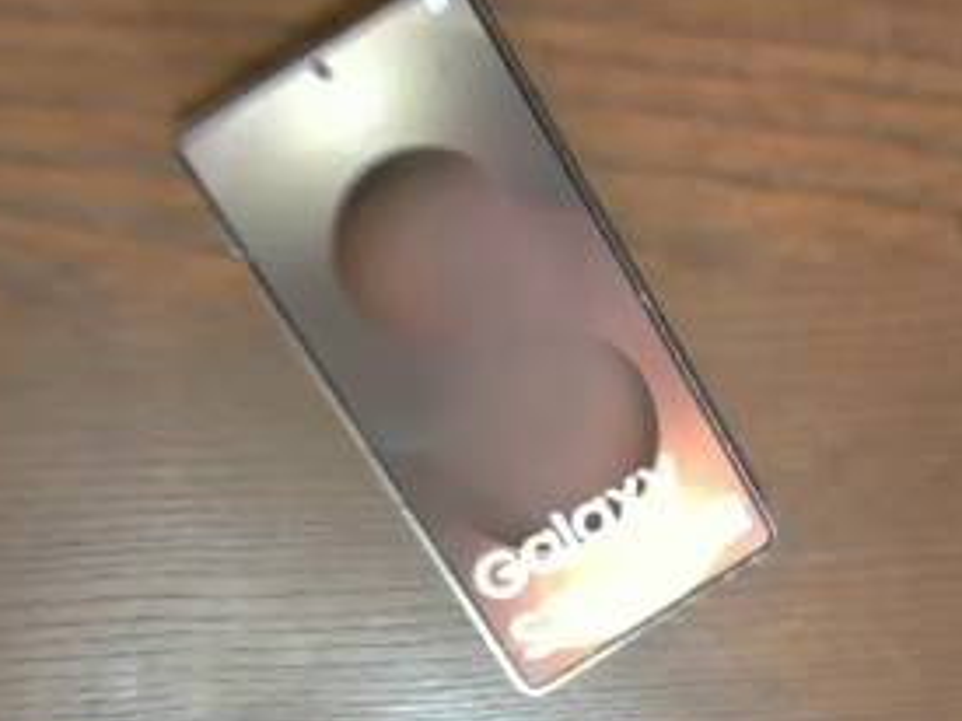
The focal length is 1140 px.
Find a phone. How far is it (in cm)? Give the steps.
Position in the image: (383, 169)
Endpoints: (309, 46), (667, 610)
Size in the image = √((667 - 309)² + (610 - 46)²) = 668 px
Physical size ≈ 16.5 cm
Depth = focal length · physical size / size in the image = 1140 · 16.5 / 668 = 28.2 cm
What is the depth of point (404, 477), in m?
0.28
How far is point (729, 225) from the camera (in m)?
0.29
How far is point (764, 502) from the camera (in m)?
0.30
